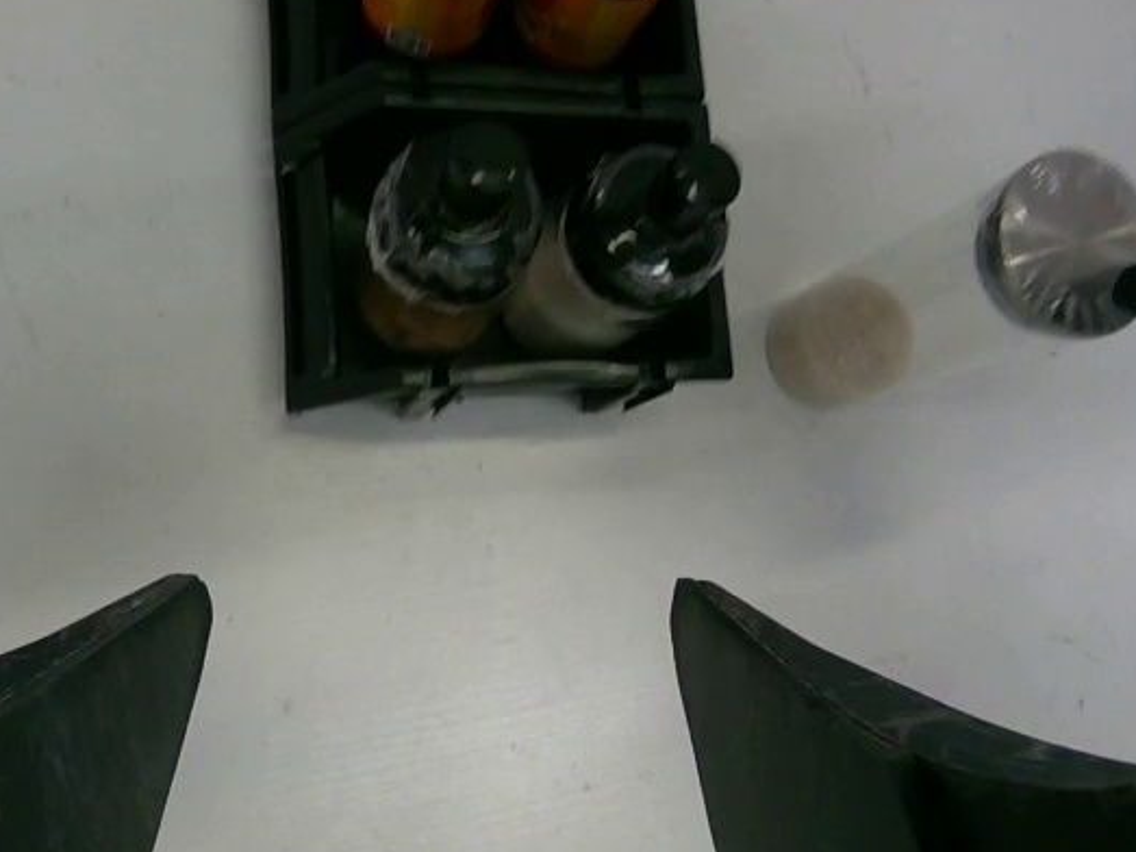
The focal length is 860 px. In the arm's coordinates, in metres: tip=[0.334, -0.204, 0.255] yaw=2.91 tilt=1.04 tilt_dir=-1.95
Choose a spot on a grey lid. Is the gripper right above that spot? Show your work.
Grey lid: pixel (1069, 220)
Where the gripper would land: (320, 608)
Gap right in the picture ≈ 0.243 m
Gap up in the picture ≈ 0.135 m
Picture right, in the arm's axes = (cos(yaw), sin(yaw)) = (cos(2.91), sin(2.91)) = (-0.973, 0.230)
Picture up, in the arm's axes = (-sin(yaw), cos(yaw)) = (-0.230, -0.973)
Move = gap right · picture right + gap up · picture up = 0.243 · (-0.973, 0.230) + 0.135 · (-0.230, -0.973) = (-0.267, -0.075) m
New position = tip + move = (0.334, -0.204) + (-0.267, -0.075) = (0.067, -0.279) m
Length of the move = √((-0.267)² + (-0.075)²) = 0.277 m
Lined up (within 0.02 m)? 0.277 ≥ 0.02, so no
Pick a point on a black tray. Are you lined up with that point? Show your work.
Black tray: pixel (324, 51)
Where the gripper would land: (320, 608)
Gap right in the picture ≈ -0.010 m
Gap up in the picture ≈ 0.233 m
Picture right, in the arm's axes = (cos(yaw), sin(yaw)) = (cos(2.91), sin(2.91)) = (-0.973, 0.230)
Picture up, in the arm's axes = (-sin(yaw), cos(yaw)) = (-0.230, -0.973)
Move = gap right · picture right + gap up · picture up = -0.010 · (-0.973, 0.230) + 0.233 · (-0.230, -0.973) = (-0.044, -0.229) m
New position = tip + move = (0.334, -0.204) + (-0.044, -0.229) = (0.290, -0.433) m
Length of the move = √((-0.044)² + (-0.229)²) = 0.233 m
Lined up (within 0.02 m)? 0.233 ≥ 0.02, so no
